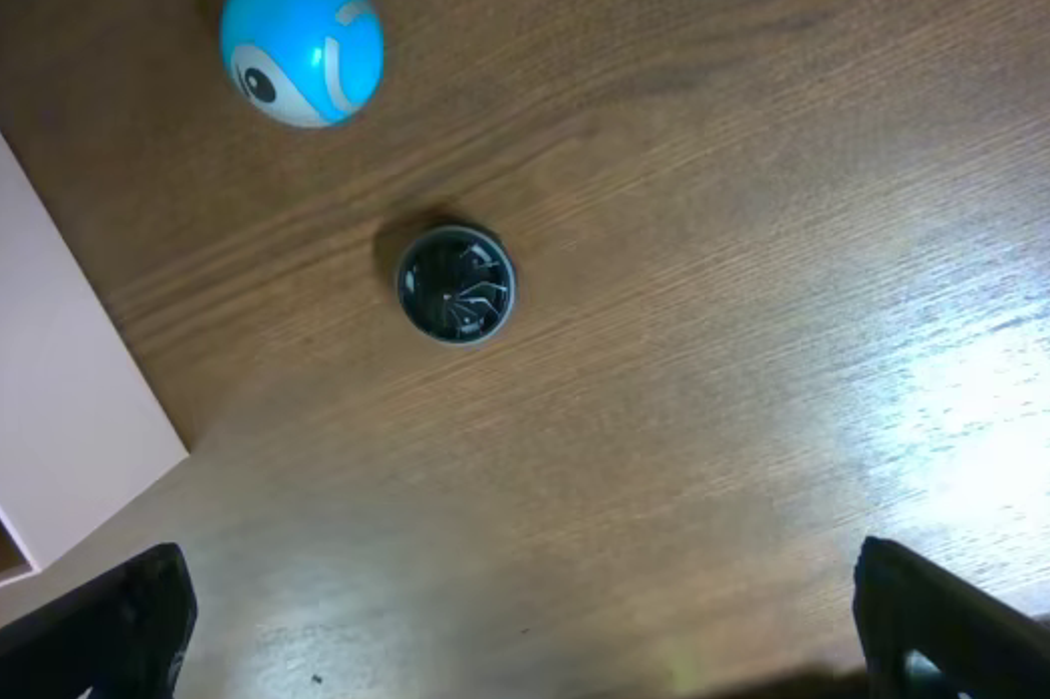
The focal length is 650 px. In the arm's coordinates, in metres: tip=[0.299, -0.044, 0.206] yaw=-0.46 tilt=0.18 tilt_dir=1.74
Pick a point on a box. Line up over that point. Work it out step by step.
Box: pixel (51, 442)
Going straight down, the gripper lands at: (558, 286)
Offset right in the picture ≈ -0.203 m
Offset up in the picture ≈ -0.055 m
Picture right, in the arm's axes = (cos(yaw), sin(yaw)) = (cos(-0.46), sin(-0.46)) = (0.896, -0.444)
Picture up, in the arm's axes = (-sin(yaw), cos(yaw)) = (0.444, 0.896)
Move = offset right × picture right + offset up × picture up = -0.203 × (0.896, -0.444) + (-0.055) × (0.444, 0.896) = (-0.206, 0.041) m
Target = tip + move = (0.299, -0.044) + (-0.206, 0.041) = (0.093, -0.003) m
Length of the move = √((-0.206)² + 0.041²) = 0.210 m
Lined up already (within 0.02 m)? 0.210 ≥ 0.02, so no
